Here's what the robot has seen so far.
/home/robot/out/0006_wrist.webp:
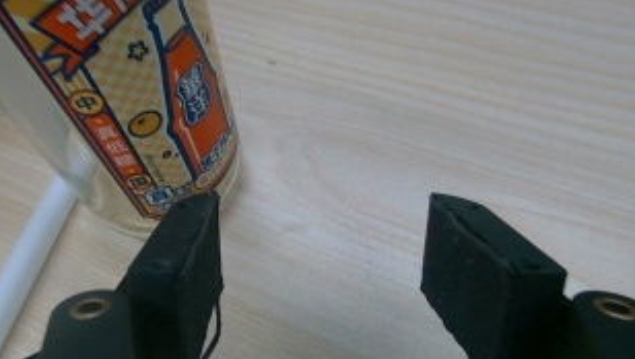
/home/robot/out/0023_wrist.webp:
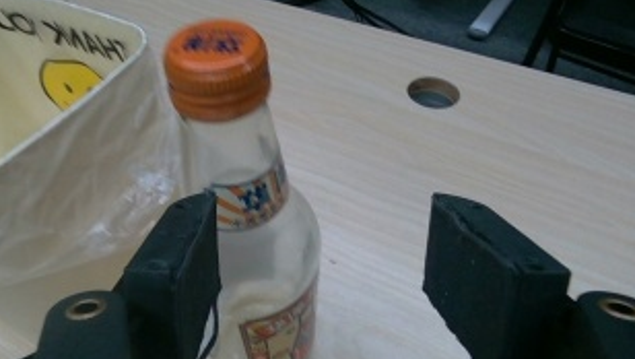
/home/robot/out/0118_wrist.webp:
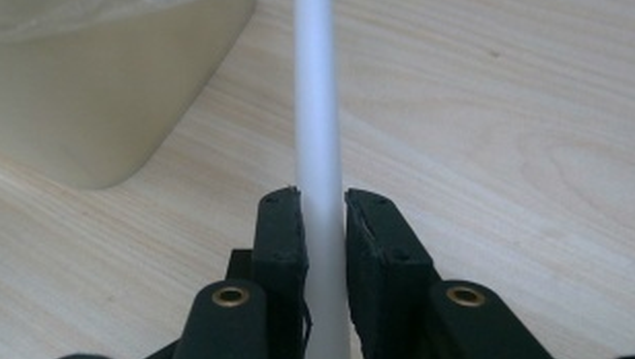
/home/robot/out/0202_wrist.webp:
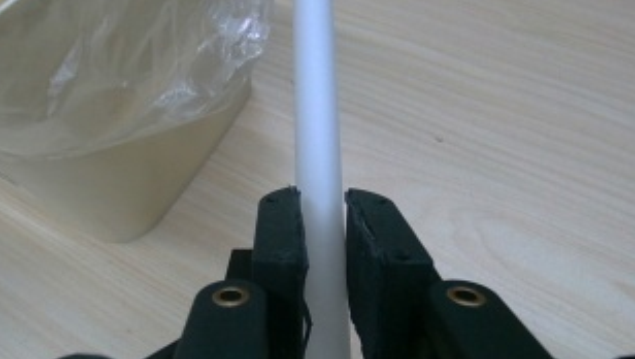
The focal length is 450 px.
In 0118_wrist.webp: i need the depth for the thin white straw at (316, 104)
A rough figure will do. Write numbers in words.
Twelve centimetres.

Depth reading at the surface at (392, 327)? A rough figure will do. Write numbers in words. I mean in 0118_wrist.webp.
Eight centimetres.

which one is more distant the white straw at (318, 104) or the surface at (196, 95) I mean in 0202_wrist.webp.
The surface at (196, 95).

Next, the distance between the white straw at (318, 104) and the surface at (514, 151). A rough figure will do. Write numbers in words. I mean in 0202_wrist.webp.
Eighteen centimetres.

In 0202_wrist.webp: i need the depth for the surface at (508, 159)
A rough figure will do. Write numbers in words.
Twenty-six centimetres.

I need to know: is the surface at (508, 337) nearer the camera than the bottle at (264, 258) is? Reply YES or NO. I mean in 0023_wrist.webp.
YES.

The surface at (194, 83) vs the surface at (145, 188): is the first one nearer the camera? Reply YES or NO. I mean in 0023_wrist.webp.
YES.

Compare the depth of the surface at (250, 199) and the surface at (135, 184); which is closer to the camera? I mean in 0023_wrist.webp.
The surface at (250, 199).

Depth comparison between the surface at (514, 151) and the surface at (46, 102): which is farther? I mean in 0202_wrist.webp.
The surface at (514, 151).

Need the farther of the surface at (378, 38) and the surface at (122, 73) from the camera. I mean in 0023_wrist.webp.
The surface at (378, 38).

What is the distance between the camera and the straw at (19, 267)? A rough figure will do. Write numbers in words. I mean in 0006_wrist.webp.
Fifteen centimetres.

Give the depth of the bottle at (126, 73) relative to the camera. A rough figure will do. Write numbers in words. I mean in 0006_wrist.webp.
Ten centimetres.

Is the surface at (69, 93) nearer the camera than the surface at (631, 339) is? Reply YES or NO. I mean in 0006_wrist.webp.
NO.

